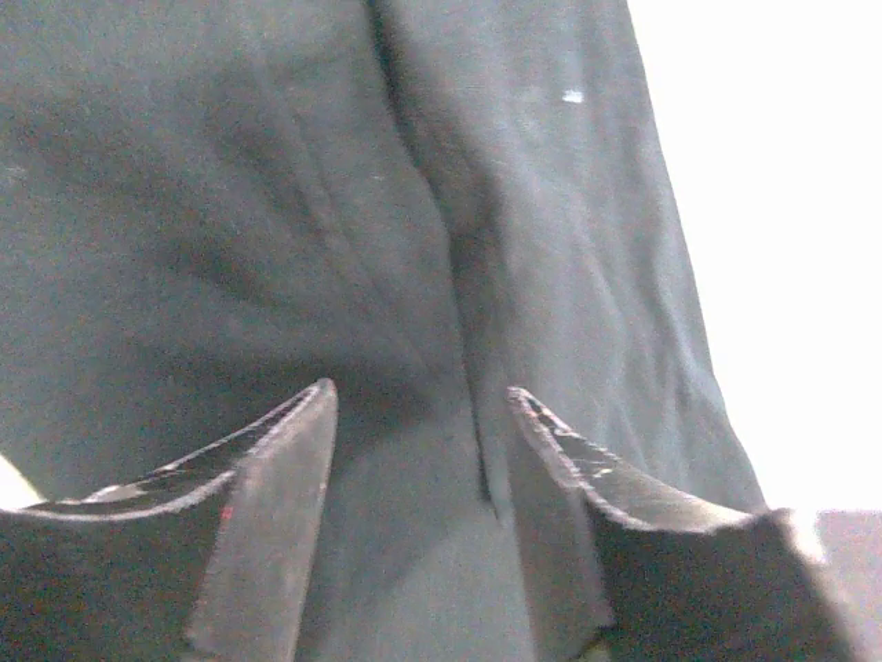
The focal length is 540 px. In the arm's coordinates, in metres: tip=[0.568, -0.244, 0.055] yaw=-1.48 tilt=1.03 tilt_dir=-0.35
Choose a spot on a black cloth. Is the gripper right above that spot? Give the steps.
Black cloth: at (276, 208)
Going straight down, the gripper lands at: (368, 389)
Error right in the image ≈ -0.035 m
Error up in the image ≈ 0.050 m
Image right, in the arm's axes = (cos(yaw), sin(yaw)) = (cos(-1.48), sin(-1.48)) = (0.091, -0.996)
Image up, in the arm's axes = (-sin(yaw), cos(yaw)) = (0.996, 0.091)
Move = error right × image right + error up × image up = -0.035 × (0.091, -0.996) + 0.050 × (0.996, 0.091) = (0.047, 0.039) m
Goal = tip + move = (0.568, -0.244) + (0.047, 0.039) = (0.615, -0.205) m
Distance to move = √(0.047² + 0.039²) = 0.061 m
Lined up (within 0.02 m)? 0.061 ≥ 0.02, so no
